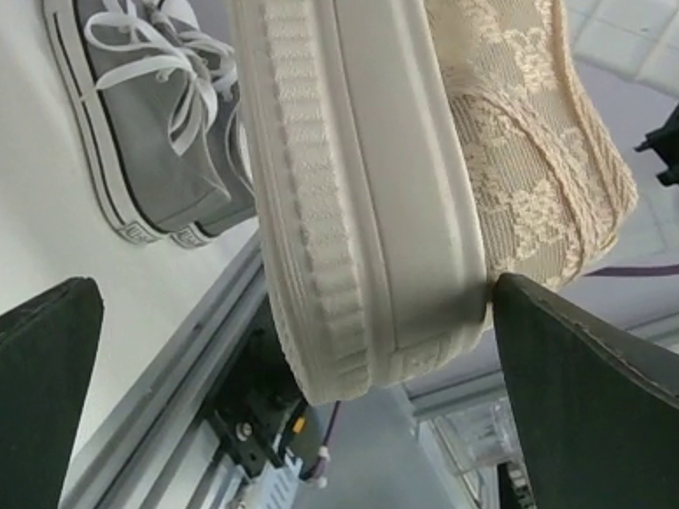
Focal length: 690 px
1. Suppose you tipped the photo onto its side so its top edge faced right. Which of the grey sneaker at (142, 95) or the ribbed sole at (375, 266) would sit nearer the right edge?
The grey sneaker
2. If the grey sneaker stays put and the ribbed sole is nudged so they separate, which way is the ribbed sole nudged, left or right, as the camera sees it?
Right
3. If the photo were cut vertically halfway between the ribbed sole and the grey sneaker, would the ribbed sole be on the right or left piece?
Right
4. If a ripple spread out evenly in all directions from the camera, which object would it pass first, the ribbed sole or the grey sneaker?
The ribbed sole
